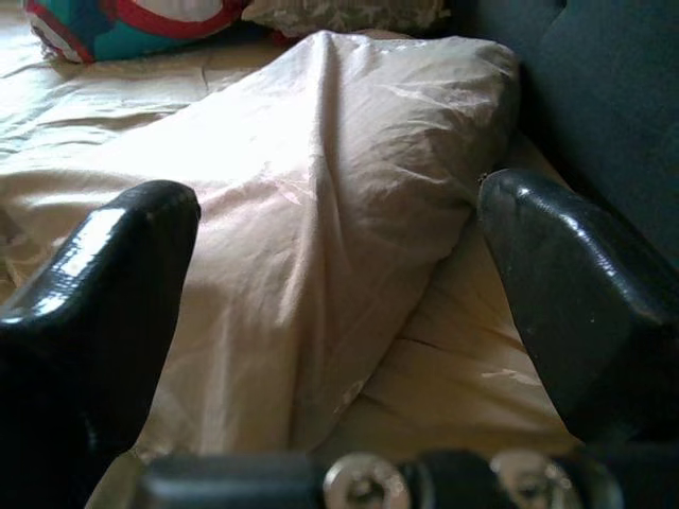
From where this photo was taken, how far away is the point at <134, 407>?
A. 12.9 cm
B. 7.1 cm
B.

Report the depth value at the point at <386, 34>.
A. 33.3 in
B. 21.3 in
A.

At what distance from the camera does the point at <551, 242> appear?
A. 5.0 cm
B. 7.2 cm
B.

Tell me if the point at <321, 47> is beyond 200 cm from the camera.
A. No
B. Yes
A.

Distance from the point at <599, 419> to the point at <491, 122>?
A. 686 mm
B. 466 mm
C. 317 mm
B.

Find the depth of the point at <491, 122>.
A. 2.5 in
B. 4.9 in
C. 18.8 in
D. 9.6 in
C.

